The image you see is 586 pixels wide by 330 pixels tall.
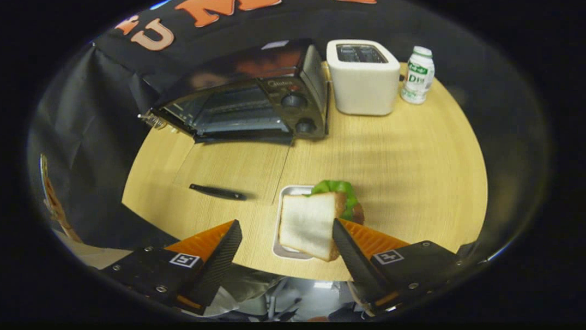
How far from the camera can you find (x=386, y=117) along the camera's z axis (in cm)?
34.9

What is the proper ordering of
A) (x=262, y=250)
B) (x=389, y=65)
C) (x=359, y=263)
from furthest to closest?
1. (x=262, y=250)
2. (x=389, y=65)
3. (x=359, y=263)

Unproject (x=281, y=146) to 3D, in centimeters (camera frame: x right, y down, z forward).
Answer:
(-2.5, -4.5, 37.9)

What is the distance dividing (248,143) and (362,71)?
0.299 metres

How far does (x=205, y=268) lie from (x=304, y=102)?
0.238 metres

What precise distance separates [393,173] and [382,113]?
148 mm

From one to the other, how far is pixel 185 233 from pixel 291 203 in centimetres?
29.7

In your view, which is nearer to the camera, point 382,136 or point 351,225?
point 351,225

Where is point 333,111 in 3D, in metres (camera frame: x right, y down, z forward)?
(0.095, -0.142, 0.387)

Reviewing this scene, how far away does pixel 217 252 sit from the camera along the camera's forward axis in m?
0.092

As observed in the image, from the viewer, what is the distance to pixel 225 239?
11.2 cm

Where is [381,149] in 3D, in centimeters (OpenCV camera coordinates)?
(17.5, -3.5, 32.2)

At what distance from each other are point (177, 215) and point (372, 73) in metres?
0.551

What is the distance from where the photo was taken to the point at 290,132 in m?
0.341

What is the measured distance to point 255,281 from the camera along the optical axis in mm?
694

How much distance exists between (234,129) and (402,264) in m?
0.415

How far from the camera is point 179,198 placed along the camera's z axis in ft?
1.292

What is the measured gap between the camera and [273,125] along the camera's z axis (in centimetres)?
36.9

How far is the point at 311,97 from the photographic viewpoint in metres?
0.229

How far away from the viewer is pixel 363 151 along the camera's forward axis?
1.079 ft

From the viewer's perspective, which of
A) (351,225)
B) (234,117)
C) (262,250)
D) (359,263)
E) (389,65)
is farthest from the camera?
(234,117)

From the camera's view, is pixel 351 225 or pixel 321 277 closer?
pixel 351 225
